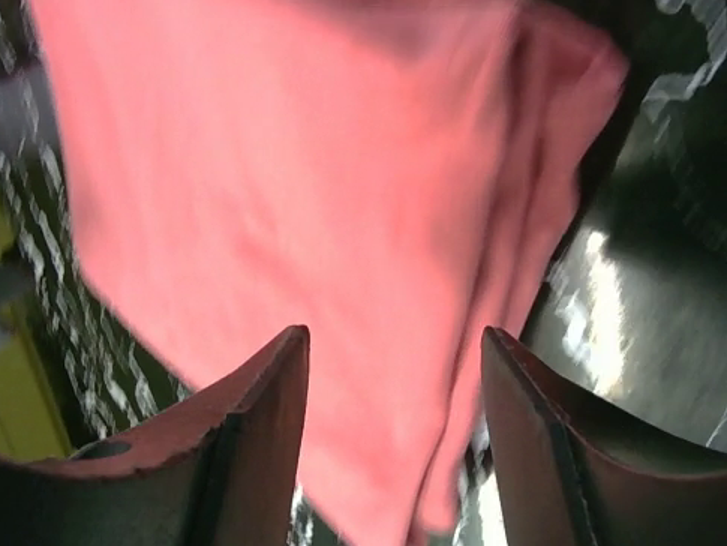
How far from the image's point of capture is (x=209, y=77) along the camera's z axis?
201mm

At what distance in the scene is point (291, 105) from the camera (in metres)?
0.178

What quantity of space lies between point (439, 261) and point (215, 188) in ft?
0.337

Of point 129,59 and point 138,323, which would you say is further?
point 138,323

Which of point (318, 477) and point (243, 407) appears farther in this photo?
point (318, 477)

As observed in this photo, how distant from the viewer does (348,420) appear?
0.228m

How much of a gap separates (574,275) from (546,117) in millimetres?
51

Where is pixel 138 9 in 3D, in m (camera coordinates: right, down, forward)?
(-0.081, -0.095, 0.214)

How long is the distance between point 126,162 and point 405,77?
0.173 metres

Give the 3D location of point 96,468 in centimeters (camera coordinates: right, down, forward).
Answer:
(-2.8, 2.1, 6.3)

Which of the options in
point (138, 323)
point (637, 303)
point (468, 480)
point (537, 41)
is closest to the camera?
point (537, 41)

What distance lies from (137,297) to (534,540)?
0.872 feet

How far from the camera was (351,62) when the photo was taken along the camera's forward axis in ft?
0.510

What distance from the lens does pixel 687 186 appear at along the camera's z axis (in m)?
0.140

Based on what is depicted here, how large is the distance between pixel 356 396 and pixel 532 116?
124 mm

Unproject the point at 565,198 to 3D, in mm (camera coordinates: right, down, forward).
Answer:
(54, -20, 153)

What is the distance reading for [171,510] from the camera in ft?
0.206

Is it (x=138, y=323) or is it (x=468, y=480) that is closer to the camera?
(x=468, y=480)

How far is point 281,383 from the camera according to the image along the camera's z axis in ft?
0.381

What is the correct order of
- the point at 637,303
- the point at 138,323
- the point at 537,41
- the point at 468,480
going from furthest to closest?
the point at 138,323
the point at 468,480
the point at 637,303
the point at 537,41

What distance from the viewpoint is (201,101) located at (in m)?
0.211

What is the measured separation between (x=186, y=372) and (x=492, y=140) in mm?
223

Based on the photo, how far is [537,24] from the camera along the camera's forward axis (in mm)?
137
